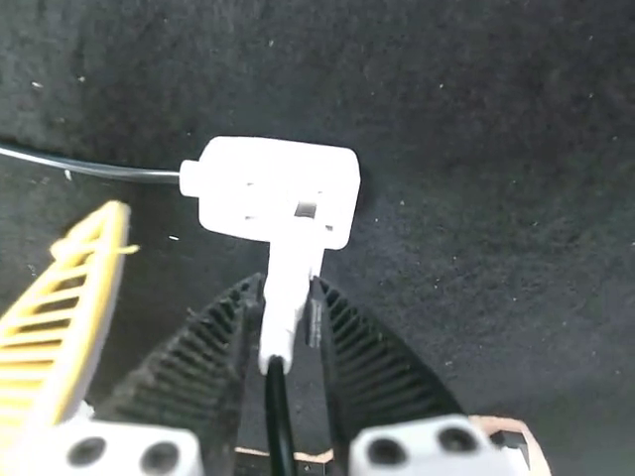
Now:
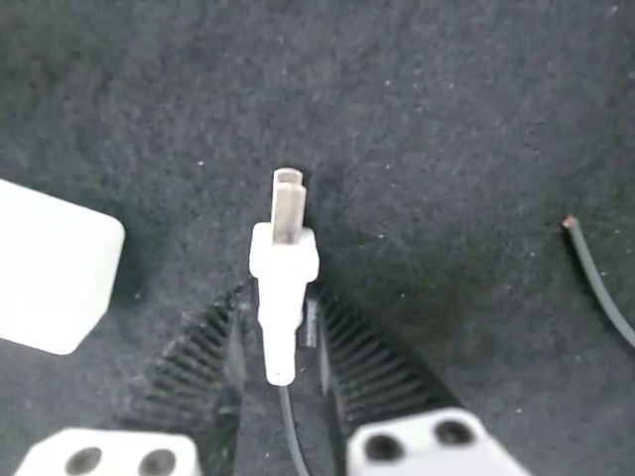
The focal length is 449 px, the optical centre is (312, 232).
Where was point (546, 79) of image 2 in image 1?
out of view
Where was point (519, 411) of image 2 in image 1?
out of view
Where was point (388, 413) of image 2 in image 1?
on the gripper
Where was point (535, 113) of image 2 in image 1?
out of view
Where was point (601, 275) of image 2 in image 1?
out of view
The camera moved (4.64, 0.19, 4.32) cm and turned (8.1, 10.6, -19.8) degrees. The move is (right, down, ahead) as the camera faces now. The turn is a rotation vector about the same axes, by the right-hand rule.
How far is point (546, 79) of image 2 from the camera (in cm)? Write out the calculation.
In image 1: out of view, so can't triangulate
Estimated depth ≈ 9.7 cm
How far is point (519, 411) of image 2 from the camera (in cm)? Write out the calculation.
In image 1: out of view, so can't triangulate
Estimated depth ≈ 13.5 cm
